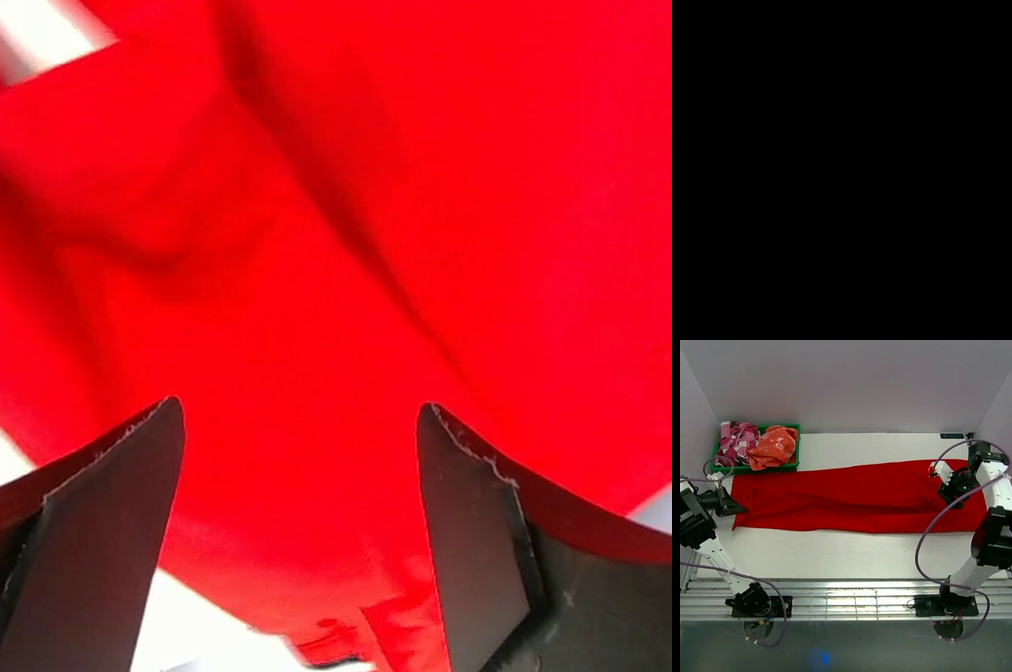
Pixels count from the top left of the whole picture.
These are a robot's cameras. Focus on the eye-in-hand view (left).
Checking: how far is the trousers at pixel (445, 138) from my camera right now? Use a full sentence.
The trousers at pixel (445, 138) lies at roughly 8.1 inches from the camera.
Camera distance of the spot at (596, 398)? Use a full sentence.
Looking through the camera, the spot at (596, 398) is about 9.9 inches away.
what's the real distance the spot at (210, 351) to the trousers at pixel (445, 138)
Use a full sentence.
The trousers at pixel (445, 138) lies at a distance from the spot at (210, 351) of about 4.4 inches.
